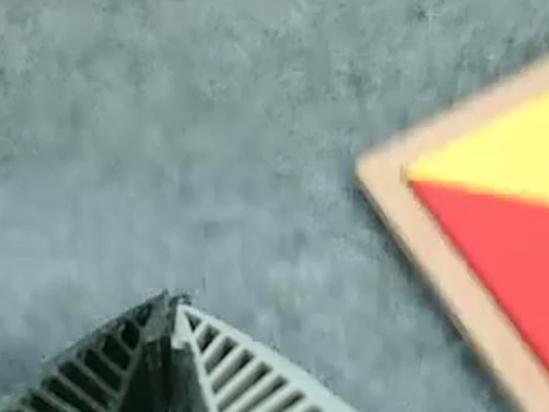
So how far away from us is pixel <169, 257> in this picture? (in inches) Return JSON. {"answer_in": 8.3}
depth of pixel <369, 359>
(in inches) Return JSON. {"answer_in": 7.6}
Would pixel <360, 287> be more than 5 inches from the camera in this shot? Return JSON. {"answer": true}
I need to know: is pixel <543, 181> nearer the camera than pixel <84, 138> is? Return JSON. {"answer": true}
